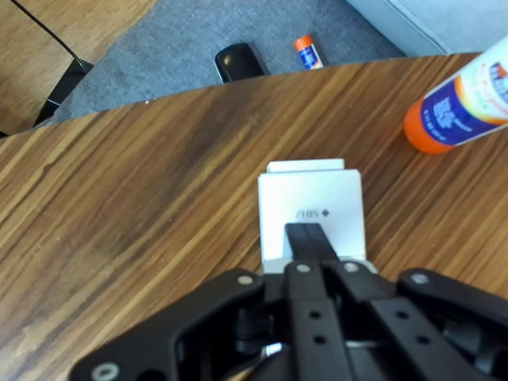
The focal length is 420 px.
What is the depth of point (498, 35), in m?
0.540
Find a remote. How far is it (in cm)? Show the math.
Position in the image: (239, 63)
Endpoints: (217, 66), (256, 58)
Size in the image = √((256 − 217)² + (66 − 58)²) = 40 px
Actual size ≈ 6.3 cm
Distance = focal length × actual size / size in the image = 420 × 6.3 / 40 = 66.2 cm
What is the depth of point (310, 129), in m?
0.195
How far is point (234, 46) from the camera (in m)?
0.657
